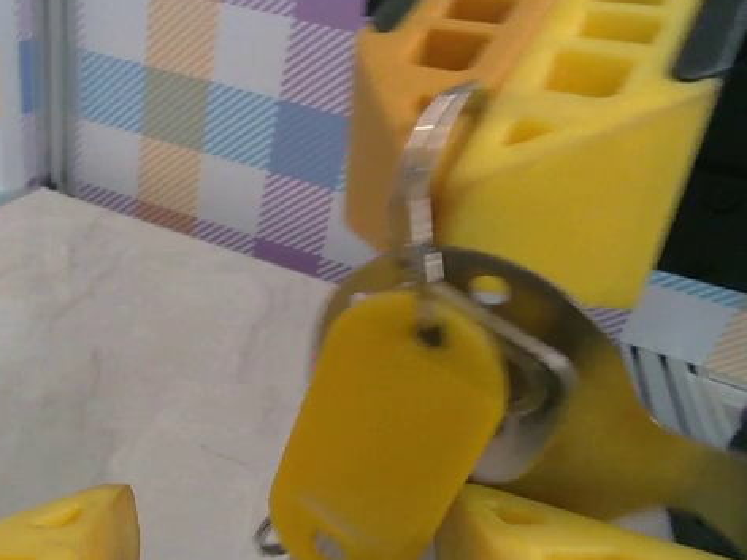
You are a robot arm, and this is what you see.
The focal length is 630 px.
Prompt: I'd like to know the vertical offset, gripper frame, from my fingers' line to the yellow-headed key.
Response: Moving 1.1 in up aligns it.

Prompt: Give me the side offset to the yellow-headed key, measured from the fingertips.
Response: Probably 0.5 in right.

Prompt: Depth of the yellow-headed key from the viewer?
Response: Its depth is about 2.8 in.

